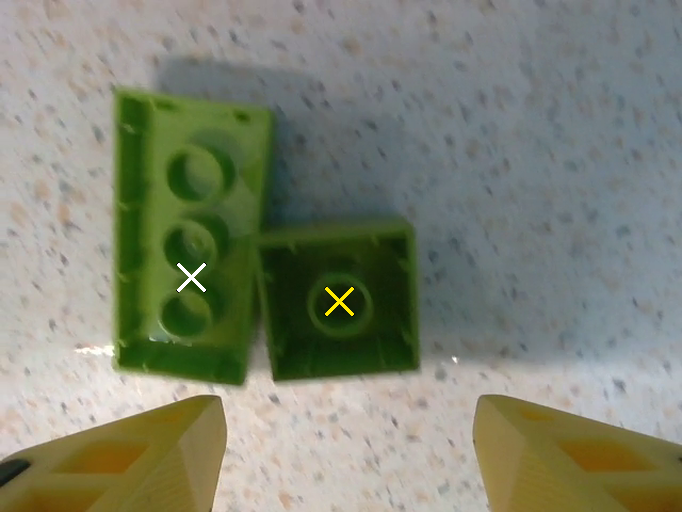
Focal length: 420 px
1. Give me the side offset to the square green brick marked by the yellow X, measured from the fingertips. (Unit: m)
left 0.002
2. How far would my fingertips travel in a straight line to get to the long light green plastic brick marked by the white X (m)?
0.049
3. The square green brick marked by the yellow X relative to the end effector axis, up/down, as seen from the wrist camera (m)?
up 0.023
